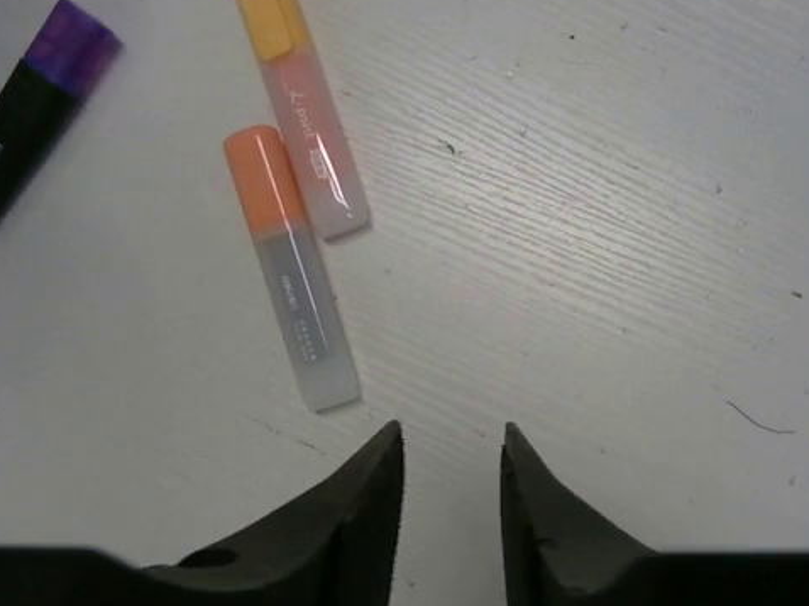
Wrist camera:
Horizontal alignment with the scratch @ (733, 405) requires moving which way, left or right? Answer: right
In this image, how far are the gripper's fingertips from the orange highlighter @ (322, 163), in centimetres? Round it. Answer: 16
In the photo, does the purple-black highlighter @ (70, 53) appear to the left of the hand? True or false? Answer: true
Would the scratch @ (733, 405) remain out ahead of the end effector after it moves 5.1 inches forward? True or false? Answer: false
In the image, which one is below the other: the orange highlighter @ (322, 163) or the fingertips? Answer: the fingertips
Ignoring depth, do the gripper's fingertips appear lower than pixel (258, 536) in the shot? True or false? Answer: false
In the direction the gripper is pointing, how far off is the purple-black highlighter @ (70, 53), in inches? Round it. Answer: 8
